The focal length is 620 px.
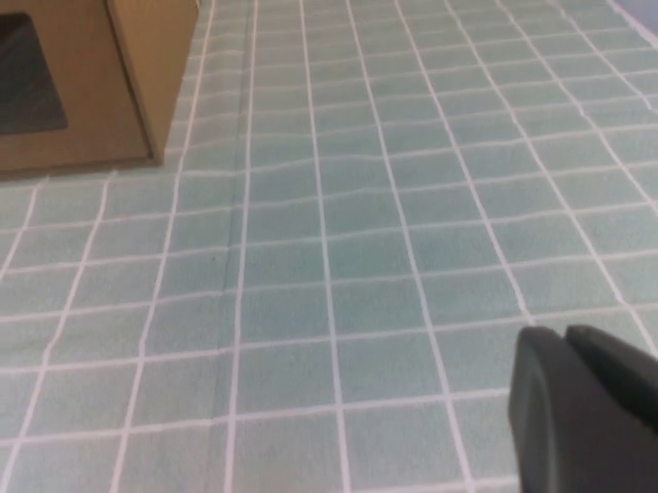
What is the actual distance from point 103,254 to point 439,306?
0.21m

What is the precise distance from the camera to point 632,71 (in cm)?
51.0

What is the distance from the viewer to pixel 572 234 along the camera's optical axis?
36.7 cm

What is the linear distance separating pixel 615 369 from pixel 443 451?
0.19 meters

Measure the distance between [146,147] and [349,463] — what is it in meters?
0.28

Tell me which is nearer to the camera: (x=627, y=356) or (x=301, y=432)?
(x=627, y=356)

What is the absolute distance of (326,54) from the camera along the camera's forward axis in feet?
1.91

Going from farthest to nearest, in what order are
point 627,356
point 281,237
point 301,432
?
point 281,237
point 301,432
point 627,356

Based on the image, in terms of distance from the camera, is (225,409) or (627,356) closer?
(627,356)

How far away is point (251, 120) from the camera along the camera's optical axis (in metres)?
0.50

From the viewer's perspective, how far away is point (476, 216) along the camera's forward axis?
38.7 centimetres

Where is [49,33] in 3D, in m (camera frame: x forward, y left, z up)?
(0.391, 0.169, 0.138)

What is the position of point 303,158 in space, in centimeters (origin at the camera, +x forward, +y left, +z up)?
(45.2, 1.2, 6.9)

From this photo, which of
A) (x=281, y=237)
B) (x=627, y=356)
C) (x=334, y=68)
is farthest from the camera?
(x=334, y=68)

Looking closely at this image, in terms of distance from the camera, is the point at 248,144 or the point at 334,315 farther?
the point at 248,144

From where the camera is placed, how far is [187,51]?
599mm

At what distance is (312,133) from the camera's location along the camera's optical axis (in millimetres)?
478

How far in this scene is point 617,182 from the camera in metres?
0.40

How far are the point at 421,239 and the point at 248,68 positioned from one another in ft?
0.94

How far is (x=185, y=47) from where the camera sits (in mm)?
588

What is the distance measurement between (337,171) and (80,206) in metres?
0.18

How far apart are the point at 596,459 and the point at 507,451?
0.21m

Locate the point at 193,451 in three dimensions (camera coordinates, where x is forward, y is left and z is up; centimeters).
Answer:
(27.9, 5.7, -8.9)
